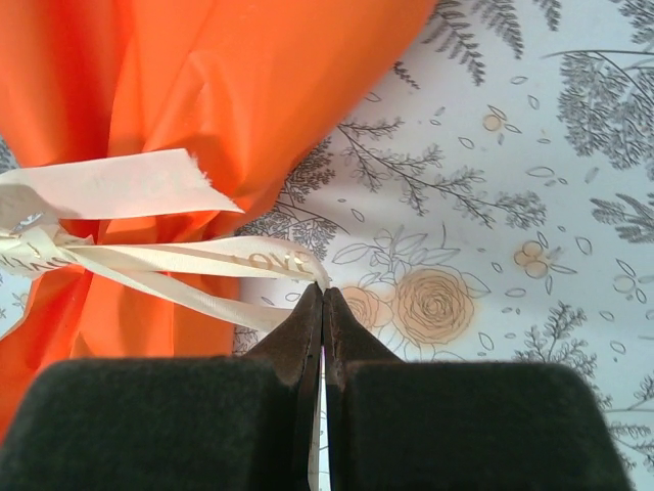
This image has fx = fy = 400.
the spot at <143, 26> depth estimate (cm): 16.4
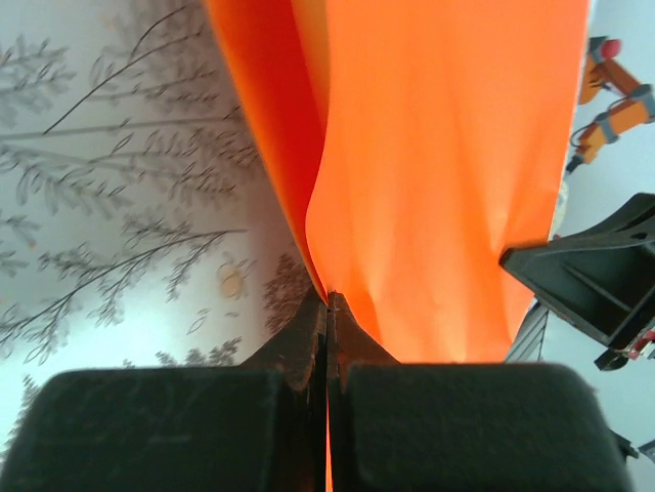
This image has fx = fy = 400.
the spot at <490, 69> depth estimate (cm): 20.1
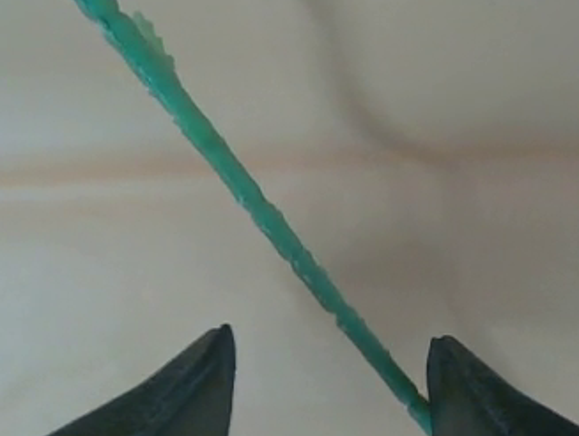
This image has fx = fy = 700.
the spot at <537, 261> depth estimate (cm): 15.9
